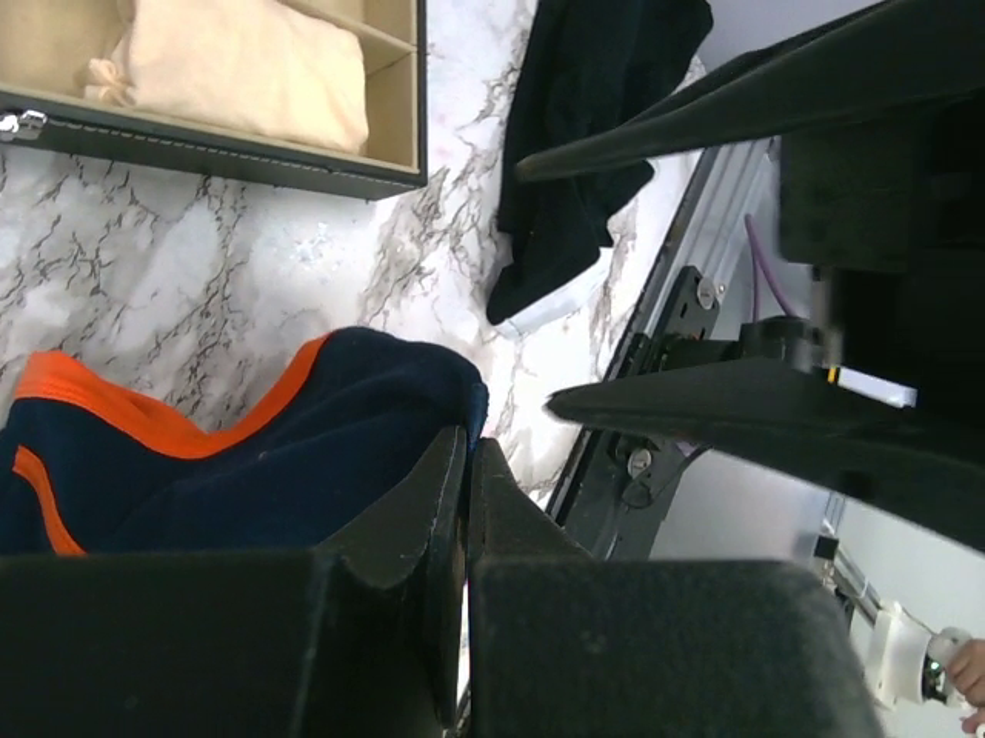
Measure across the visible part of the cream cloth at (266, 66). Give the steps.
Real size ~ 9.3 cm
Opposite edges: (121, 37), (364, 87)
Apparent size = sqrt((364 - 121)**2 + (87 - 37)**2) = 248 px
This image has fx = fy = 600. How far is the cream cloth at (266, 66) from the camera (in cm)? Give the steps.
Depth = focal length * real size / apparent size = 600 * 9.3 / 248 = 22.5 cm
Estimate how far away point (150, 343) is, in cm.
26.3
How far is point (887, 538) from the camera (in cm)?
92.9
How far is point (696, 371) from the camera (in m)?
0.184
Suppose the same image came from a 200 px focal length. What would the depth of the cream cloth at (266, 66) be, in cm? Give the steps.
Depth = focal length * real size / apparent size = 200 * 9.3 / 248 = 7.5 cm
